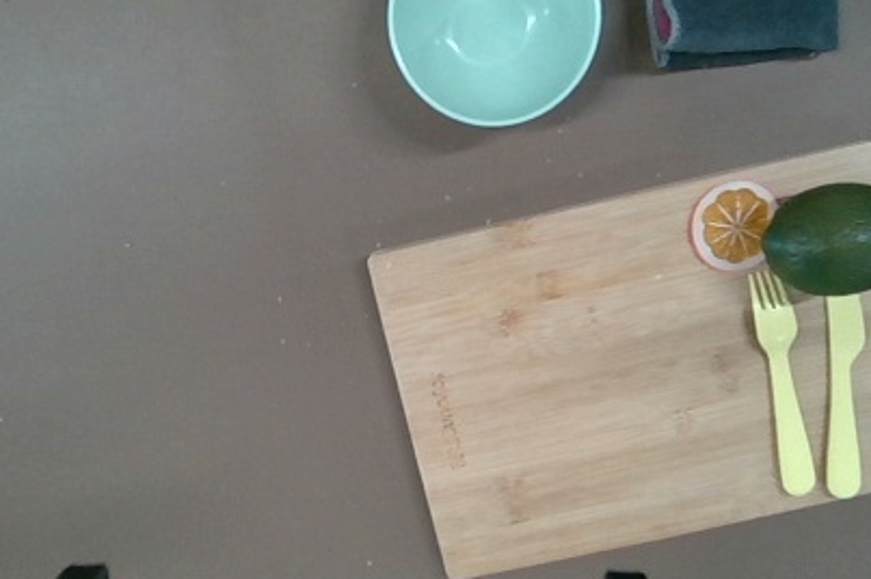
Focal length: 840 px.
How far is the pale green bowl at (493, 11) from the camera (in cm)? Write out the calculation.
Actual size ≈ 12.0 cm
Edges: (387, 16), (599, 16)
Size in the image = 599 − 387 = 212 px
Depth = focal length × actual size ÷ size in the image = 840 × 12.0 ÷ 212 = 47.5 cm
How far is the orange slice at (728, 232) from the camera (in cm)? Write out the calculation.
Actual size ≈ 5.8 cm
Edges: (720, 270), (741, 179)
Size in the image = √((741 − 720)² + (270 − 179)²) = 93 px
Depth = focal length × actual size ÷ size in the image = 840 × 5.8 ÷ 93 = 52.4 cm
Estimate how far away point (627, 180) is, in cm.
54.1
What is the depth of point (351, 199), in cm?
54.7
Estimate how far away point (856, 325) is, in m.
0.540
